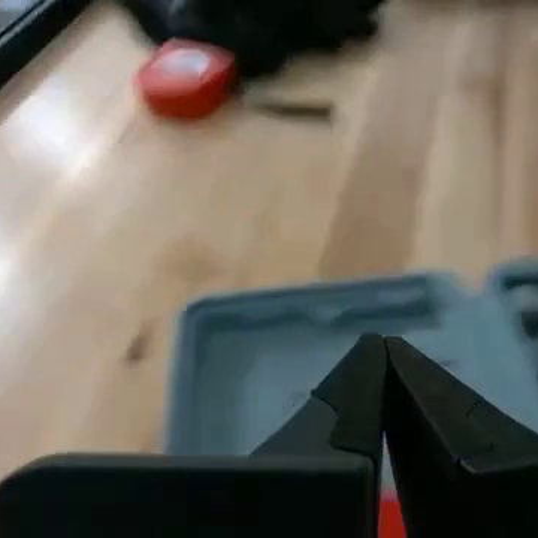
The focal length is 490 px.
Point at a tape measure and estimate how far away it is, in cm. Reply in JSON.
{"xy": [189, 73], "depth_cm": 32.2}
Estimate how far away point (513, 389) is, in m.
0.19
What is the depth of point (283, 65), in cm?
35.4
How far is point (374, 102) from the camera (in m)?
0.33
